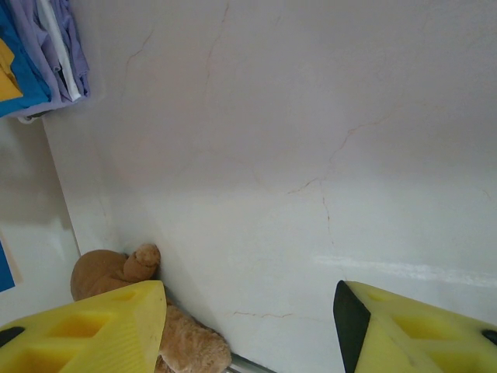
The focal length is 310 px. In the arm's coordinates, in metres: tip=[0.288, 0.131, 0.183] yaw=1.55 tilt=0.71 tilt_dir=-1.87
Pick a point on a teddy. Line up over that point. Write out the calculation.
Teddy: at (190, 349)
Going straight down, the gripper lands at: (400, 182)
Offset right in the image ≈ -0.207 m
Offset up in the image ≈ -0.251 m
Image right, in the arm's axes = (cos(yaw), sin(yaw)) = (cos(1.55), sin(1.55)) = (0.021, 1.000)
Image up, in the arm's axes = (-sin(yaw), cos(yaw)) = (-1.000, 0.021)
Move = offset right · image right + offset up · image up = -0.207 · (0.021, 1.000) + (-0.251) · (-1.000, 0.021) = (0.247, -0.212) m
Target = tip + move = (0.288, 0.131) + (0.247, -0.212) = (0.535, -0.081) m
Length of the move = √(0.247² + (-0.212)²) = 0.326 m
Lined up already (within 0.02 m)? 0.326 ≥ 0.02, so no
